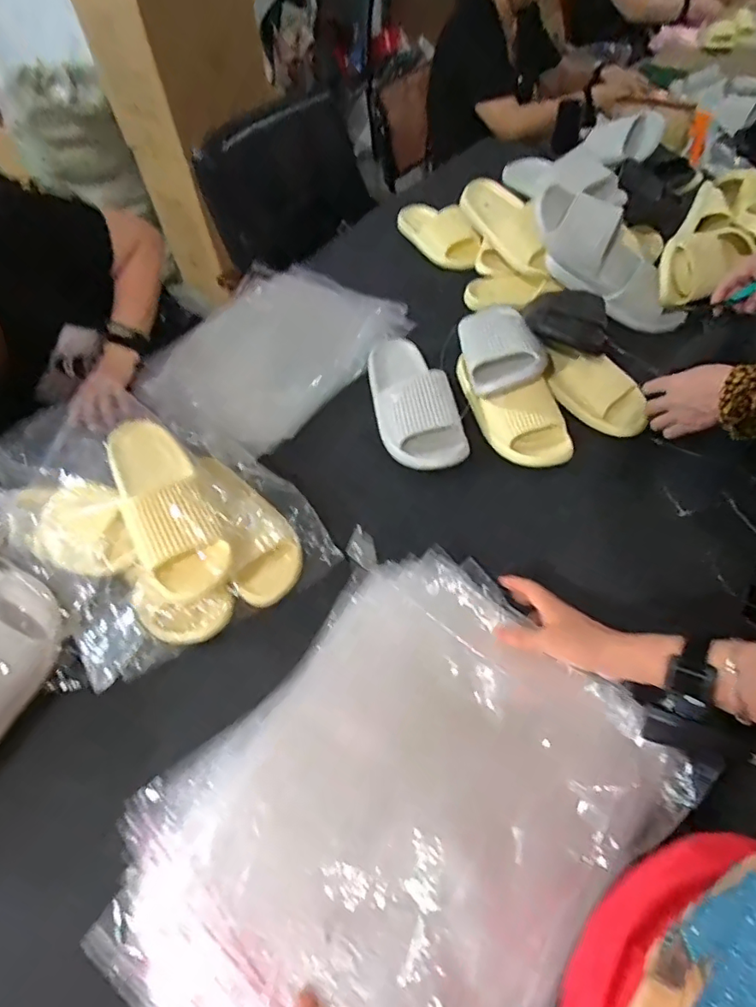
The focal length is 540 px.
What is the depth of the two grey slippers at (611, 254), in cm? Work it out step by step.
Edge pixels: (554, 184), (647, 333)
Physical size across the line of sight: about 29.8 cm
Size in pixels = sqrt((647 - 554)^2 + (333 - 184)^2) = 176 px
Distance from the camera = focal length * physical size / size in pixels = 540 * 29.8 / 176 = 91.4 cm
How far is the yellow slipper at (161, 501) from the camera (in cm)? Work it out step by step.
Edge pixels: (123, 423), (209, 593)
Physical size across the line of sight: about 22.5 cm
Size in pixels = sqrt((209 - 123)^2 + (593 - 423)^2) = 191 px
Distance from the camera = focal length * physical size / size in pixels = 540 * 22.5 / 191 = 63.6 cm
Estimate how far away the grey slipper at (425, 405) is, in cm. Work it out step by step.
Edge pixels: (393, 339), (433, 471)
Physical size across the line of sight: about 21.2 cm
Size in pixels = sqrt((433 - 393)^2 + (471 - 339)^2) = 138 px
Distance from the camera = focal length * physical size / size in pixels = 540 * 21.2 / 138 = 83.0 cm
